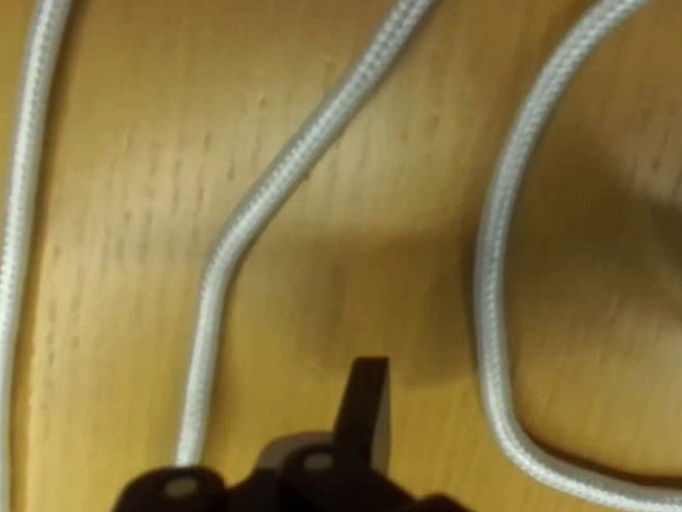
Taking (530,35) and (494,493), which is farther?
(494,493)

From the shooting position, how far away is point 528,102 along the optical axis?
0.508 ft

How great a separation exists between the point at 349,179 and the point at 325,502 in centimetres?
8.1

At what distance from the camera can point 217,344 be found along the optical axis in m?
0.185

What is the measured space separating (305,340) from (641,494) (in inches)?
3.54

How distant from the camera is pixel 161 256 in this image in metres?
0.182

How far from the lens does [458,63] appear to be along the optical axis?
15.8 cm

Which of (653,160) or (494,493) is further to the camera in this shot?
(494,493)

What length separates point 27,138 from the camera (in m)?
0.175

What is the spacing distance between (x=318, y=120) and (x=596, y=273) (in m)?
0.069

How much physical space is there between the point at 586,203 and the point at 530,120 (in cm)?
2.3

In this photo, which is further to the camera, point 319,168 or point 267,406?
point 267,406

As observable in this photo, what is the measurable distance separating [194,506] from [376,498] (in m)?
0.024

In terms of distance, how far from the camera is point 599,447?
17.9 cm

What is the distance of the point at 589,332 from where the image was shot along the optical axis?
0.170 metres

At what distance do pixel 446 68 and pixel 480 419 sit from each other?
0.272 feet

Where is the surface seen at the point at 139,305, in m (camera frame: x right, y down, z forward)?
(-0.046, 0.012, 0.186)

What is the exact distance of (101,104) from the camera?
173mm

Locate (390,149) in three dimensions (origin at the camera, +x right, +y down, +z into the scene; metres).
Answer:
(0.011, -0.023, 0.166)

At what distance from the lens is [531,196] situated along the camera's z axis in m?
0.163

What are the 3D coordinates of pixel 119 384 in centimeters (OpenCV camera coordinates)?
(-5.2, 3.1, 19.4)
